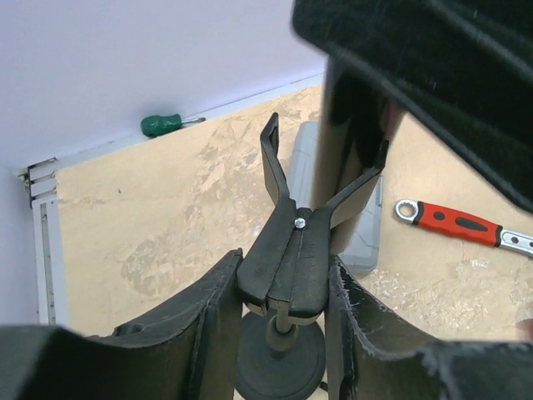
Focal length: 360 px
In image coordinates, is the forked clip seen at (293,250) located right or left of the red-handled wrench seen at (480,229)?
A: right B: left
B
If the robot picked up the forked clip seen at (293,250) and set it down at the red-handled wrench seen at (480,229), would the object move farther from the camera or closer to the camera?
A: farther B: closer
A
